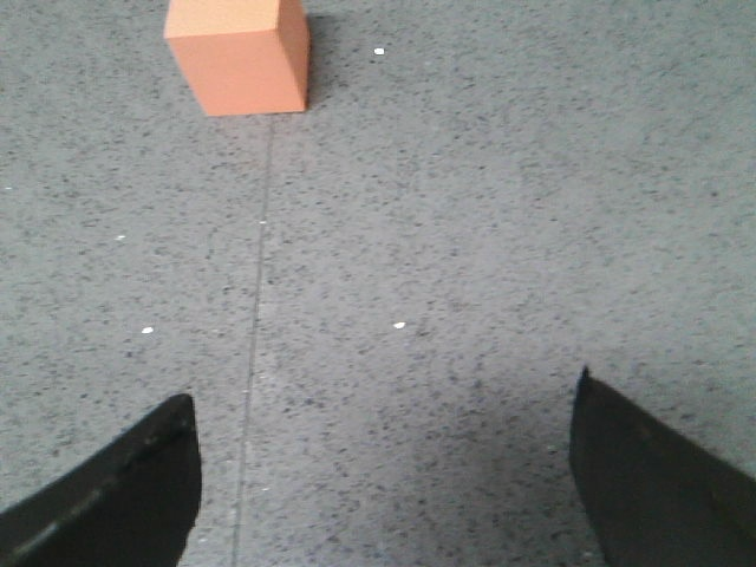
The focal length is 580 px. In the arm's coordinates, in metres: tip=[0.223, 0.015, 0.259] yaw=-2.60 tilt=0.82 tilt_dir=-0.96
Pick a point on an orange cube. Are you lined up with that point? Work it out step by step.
Orange cube: at (240, 50)
Where the gripper would land if it went straight down: (414, 499)
Offset right in the picture ≈ -0.079 m
Offset up in the picture ≈ 0.214 m
Picture right, in the arm's axes = (cos(yaw), sin(yaw)) = (cos(-2.60), sin(-2.60)) = (-0.857, -0.516)
Picture up, in the arm's axes = (-sin(yaw), cos(yaw)) = (0.516, -0.857)
Move = offset right * picture right + offset up * picture up = -0.079 * (-0.857, -0.516) + 0.214 * (0.516, -0.857) = (0.178, -0.143) m
New position = tip + move = (0.223, 0.015) + (0.178, -0.143) = (0.401, -0.128) m
Length of the move = sqrt(0.178^2 + (-0.143)^2) = 0.228 m
Lined up (within 0.02 m)? 0.228 >= 0.02, so no
